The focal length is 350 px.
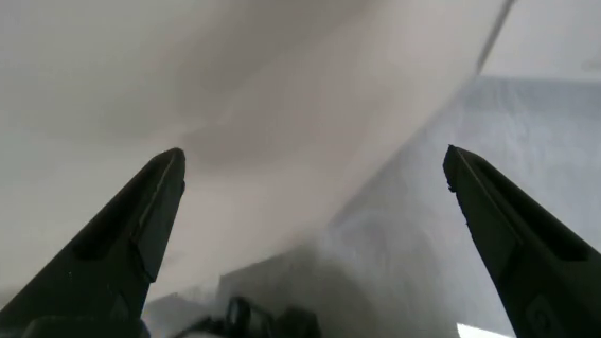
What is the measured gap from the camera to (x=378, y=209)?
2.280 ft

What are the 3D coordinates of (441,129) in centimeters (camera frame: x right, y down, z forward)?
(26.6, -7.4, 65.7)

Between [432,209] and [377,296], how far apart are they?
0.202m

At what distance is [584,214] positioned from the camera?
1.940 feet

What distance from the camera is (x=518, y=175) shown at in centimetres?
62.2

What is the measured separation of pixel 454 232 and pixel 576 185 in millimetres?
211

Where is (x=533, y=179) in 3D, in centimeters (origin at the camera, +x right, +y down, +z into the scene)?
(41.1, 1.9, 61.6)

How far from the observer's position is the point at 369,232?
27.51 inches

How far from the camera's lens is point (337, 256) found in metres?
0.713

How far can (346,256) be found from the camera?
0.709 metres

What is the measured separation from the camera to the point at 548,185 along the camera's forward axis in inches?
23.97

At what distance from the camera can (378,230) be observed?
693mm

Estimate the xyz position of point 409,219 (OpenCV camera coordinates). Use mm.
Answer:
(212, 99, 678)

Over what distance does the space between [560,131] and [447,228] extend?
25.2 centimetres

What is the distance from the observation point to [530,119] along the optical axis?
0.619 m

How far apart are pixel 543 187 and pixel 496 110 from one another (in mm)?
155
